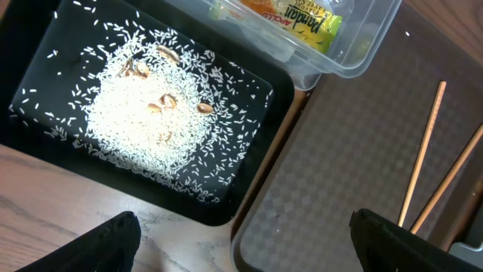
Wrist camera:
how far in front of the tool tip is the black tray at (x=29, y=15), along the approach 187mm
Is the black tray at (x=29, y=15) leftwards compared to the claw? yes
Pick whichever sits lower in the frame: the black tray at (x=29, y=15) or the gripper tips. the gripper tips
